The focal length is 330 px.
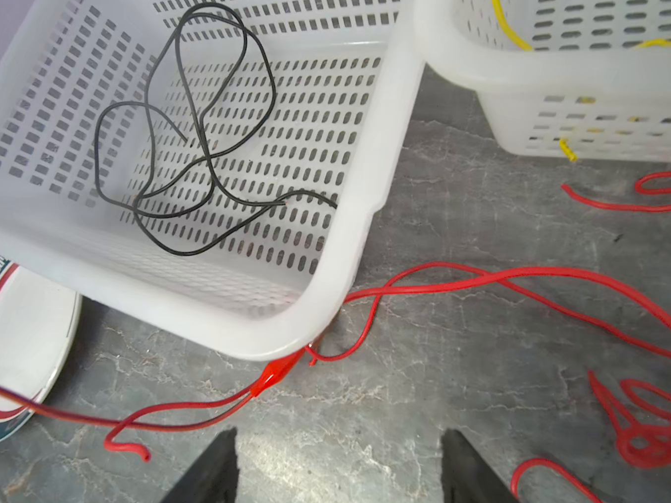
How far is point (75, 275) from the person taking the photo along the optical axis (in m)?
0.17

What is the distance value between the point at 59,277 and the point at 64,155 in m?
0.20

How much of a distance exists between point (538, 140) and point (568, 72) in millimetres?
76

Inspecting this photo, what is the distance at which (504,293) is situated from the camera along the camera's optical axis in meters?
0.19

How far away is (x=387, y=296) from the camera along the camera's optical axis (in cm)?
21.4

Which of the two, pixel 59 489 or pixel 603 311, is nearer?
pixel 603 311

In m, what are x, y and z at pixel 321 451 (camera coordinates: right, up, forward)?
(-0.009, -0.114, 0.202)

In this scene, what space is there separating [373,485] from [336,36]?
0.998 feet

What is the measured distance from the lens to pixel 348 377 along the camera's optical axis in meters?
0.21

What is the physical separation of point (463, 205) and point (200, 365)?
0.22m

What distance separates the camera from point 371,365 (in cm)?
20.5

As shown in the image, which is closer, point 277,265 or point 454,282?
point 454,282

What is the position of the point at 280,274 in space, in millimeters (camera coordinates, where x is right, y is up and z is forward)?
(-39, -16, 245)

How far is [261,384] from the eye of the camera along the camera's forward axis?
0.23 metres

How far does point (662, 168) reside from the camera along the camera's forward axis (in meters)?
0.18

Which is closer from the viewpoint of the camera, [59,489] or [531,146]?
[531,146]

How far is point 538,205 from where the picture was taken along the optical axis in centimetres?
19.6

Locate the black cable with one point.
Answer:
[192,142]
